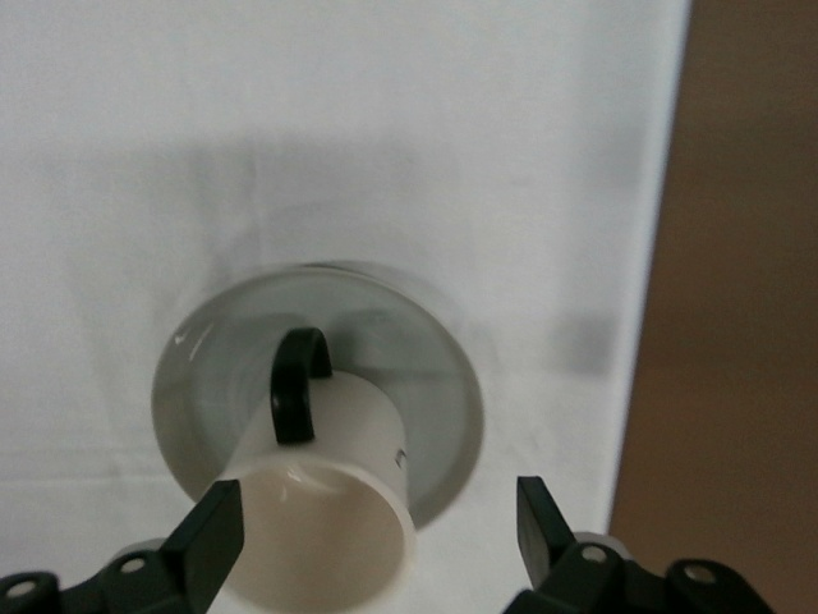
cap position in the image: not in the image
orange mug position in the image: not in this picture
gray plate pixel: 441,385
